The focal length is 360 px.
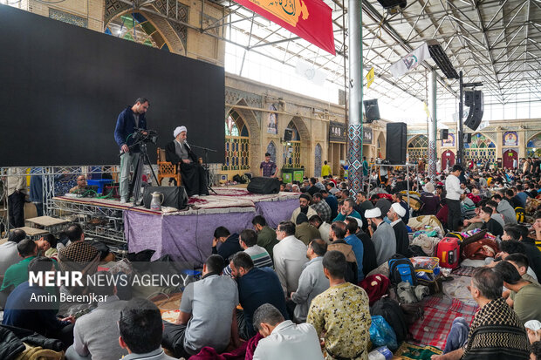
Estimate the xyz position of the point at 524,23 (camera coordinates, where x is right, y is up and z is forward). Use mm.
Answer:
(8377, 5173, 11891)

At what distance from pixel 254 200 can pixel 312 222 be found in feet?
3.85

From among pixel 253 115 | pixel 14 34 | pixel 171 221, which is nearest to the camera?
pixel 171 221

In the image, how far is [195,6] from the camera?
9625mm

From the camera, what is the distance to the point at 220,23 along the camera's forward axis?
1024cm

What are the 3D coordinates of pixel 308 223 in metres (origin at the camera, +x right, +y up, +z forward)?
(0.45, -0.52, 4.31)

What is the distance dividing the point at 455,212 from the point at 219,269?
5.54 meters

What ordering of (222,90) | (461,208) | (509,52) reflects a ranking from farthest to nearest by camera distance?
(509,52), (222,90), (461,208)

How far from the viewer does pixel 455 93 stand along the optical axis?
2208 centimetres

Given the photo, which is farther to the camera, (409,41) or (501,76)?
(501,76)

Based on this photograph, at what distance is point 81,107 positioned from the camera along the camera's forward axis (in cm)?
628

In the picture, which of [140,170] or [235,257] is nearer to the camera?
[235,257]

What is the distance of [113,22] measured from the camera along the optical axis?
319 inches

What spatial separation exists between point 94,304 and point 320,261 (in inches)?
72.0

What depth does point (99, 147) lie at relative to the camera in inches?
257

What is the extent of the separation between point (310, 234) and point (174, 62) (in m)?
5.57

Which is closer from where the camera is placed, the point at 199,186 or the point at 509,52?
the point at 199,186

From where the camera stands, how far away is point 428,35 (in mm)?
14055

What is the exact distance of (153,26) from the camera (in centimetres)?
905

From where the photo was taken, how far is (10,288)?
294 cm

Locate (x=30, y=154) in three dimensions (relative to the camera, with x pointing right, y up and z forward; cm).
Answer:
(-375, 39, 562)

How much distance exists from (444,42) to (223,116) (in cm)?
1061

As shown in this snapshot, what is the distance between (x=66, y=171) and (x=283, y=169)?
8090mm
